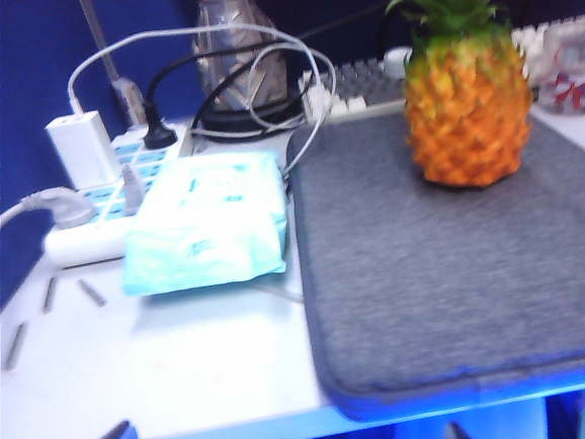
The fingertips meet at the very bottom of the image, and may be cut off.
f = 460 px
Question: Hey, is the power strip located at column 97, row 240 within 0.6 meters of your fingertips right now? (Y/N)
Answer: Y.

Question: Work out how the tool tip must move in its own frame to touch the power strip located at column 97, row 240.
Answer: Left: 0.200 meters / down: 0.115 meters / forward: 0.290 meters.

